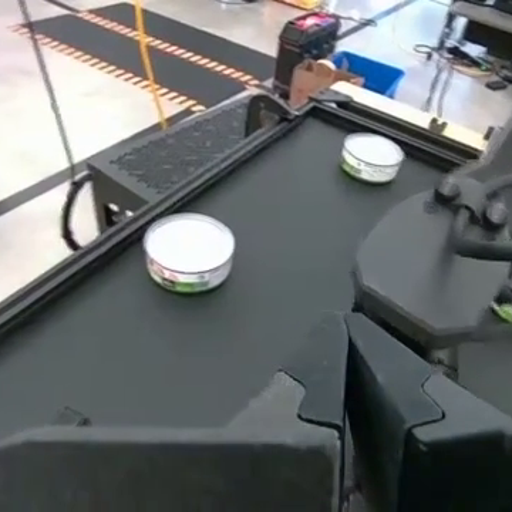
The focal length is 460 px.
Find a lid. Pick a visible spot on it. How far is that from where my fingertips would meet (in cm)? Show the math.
Where the fingertips would meet: pixel (340, 341), depth ≈ 11.0 cm
Lid: pixel (188, 242), depth ≈ 45.8 cm
Forward = object depth − fingertip depth = 45.8 − 11.0 = 34.8 cm
Right of the fingertips ≈ -11.9 cm
Down from the fingertips ≈ -3.7 cm
Total distance = √(forward² + right² + down²) = √(34.8² + (-11.9)² + (-3.7)²) = 37.0 cm
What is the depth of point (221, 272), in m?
0.455
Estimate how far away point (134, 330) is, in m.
0.414
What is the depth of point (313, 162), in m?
0.677
